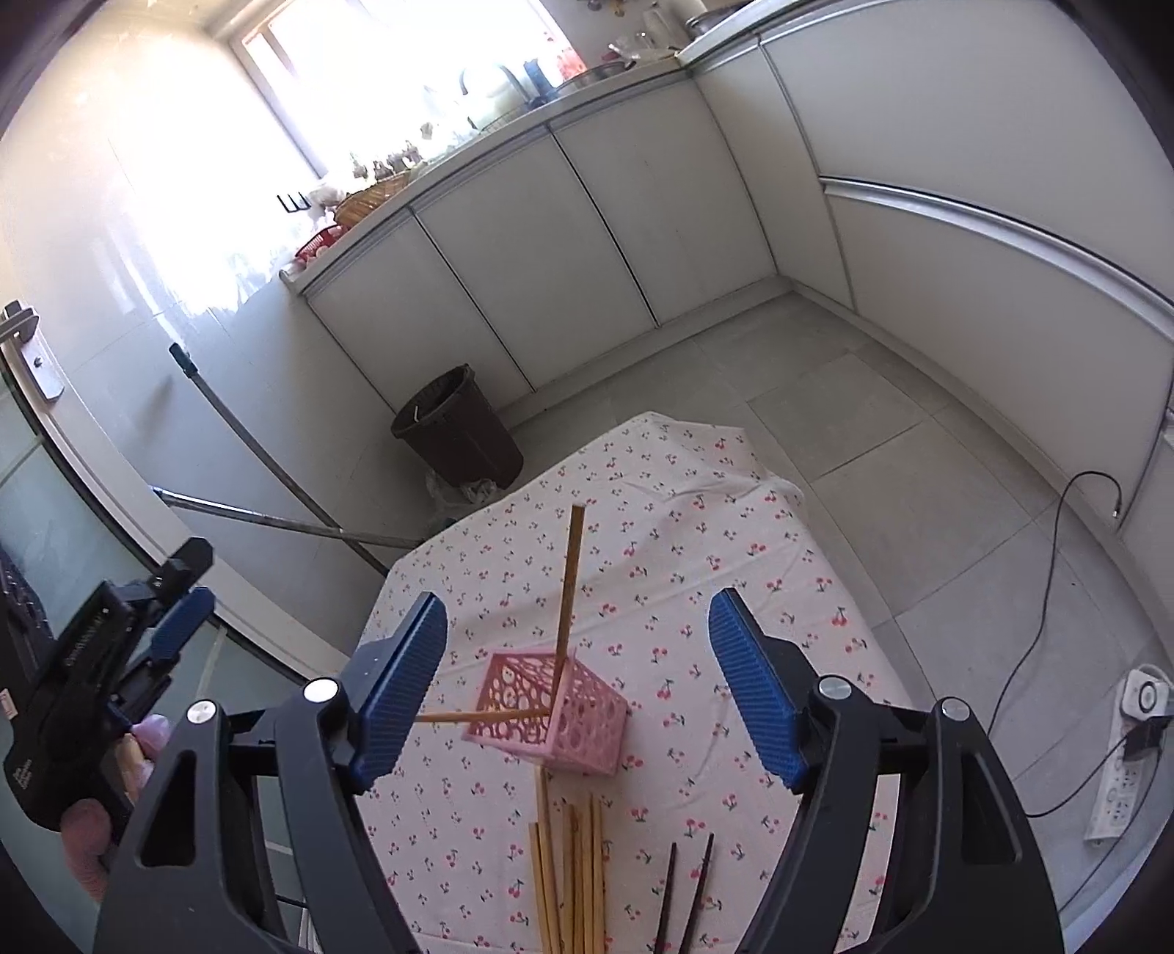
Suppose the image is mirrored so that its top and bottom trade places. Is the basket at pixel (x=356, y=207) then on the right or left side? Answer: left
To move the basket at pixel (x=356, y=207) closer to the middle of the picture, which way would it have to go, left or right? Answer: right
